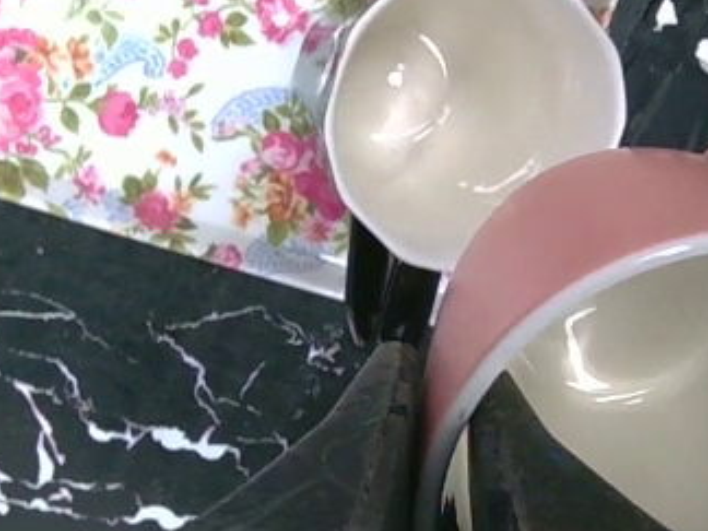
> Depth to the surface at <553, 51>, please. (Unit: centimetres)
26.0
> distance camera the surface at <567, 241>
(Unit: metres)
0.120
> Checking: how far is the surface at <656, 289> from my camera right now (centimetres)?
17.5
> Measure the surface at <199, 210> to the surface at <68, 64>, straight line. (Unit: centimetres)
6.7
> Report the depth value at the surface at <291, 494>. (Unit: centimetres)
8.7
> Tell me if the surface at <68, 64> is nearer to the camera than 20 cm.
No
